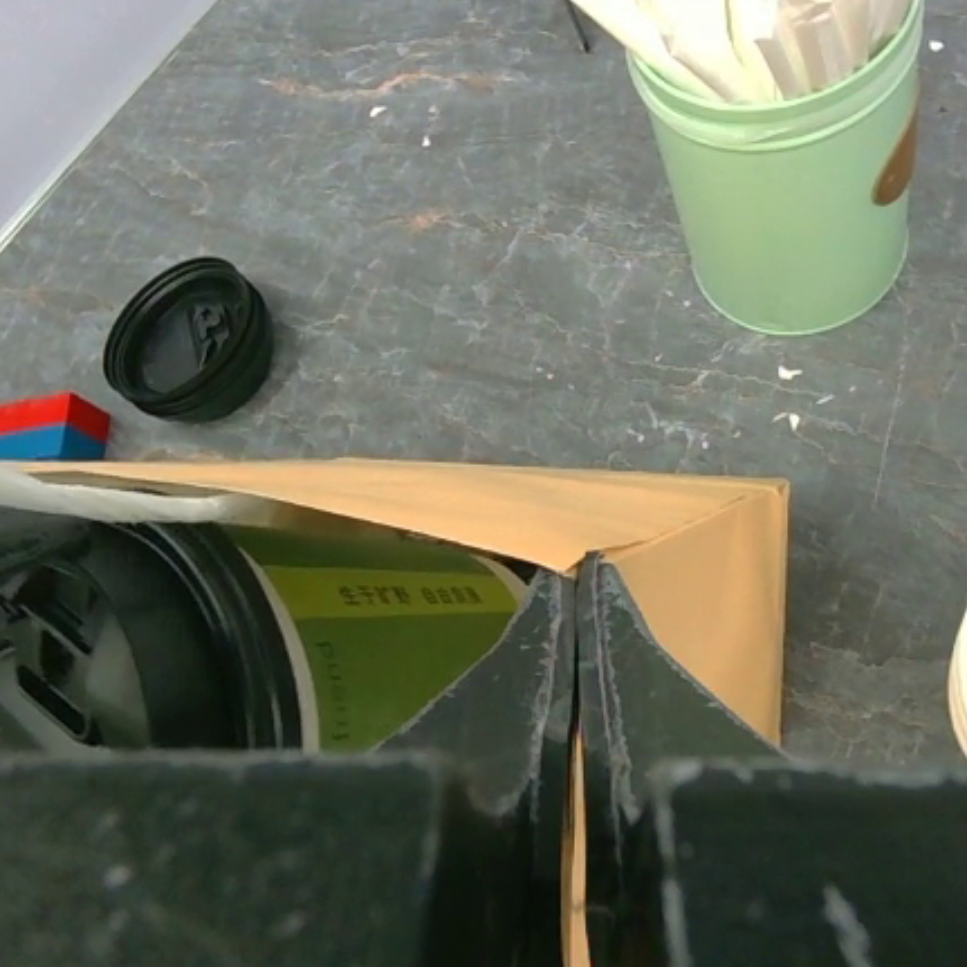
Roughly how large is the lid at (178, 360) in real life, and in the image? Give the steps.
True size ≈ 8.9 cm
Edges: (136, 403), (253, 286)
Size in the image = √((253 - 136)² + (403 - 286)²) = 165 px
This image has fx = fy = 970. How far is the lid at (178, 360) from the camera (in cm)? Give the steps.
Depth = focal length × true size / size in the image = 970 × 8.9 / 165 = 52.3 cm
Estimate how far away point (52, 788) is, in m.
0.034
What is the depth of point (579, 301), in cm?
50.7
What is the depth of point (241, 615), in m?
0.161
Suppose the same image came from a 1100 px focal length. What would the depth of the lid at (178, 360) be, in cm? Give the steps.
Depth = focal length × true size / size in the image = 1100 × 8.9 / 165 = 59.3 cm
